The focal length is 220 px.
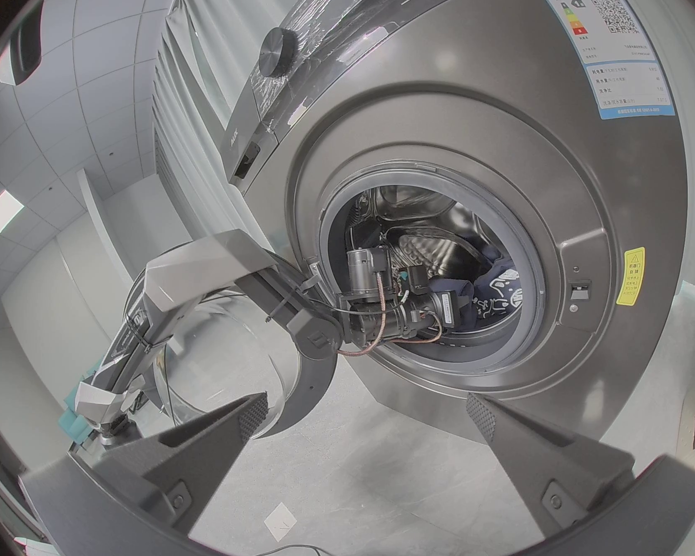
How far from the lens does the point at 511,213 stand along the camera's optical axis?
0.145 m

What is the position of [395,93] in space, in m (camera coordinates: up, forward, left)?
(0.156, 0.146, -0.038)

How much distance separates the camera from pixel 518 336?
7.70 inches

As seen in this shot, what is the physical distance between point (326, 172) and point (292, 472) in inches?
32.75

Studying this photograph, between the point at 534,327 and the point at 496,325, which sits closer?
the point at 534,327

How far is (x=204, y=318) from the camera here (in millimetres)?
342

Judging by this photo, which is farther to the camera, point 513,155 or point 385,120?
point 385,120

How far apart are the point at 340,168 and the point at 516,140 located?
0.604ft

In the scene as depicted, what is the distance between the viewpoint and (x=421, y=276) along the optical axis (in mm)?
277

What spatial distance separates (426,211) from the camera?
0.497 metres

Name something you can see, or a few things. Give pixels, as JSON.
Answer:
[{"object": "open door", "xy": [211, 367]}]

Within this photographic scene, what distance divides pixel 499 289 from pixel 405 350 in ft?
0.733

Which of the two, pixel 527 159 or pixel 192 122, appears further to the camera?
pixel 192 122

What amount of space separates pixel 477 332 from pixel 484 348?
0.153 ft

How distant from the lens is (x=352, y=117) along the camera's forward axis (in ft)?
0.613

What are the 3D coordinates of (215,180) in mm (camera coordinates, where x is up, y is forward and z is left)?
(716, 1377, 965)

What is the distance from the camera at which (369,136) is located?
0.192 m

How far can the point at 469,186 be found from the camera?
157 millimetres
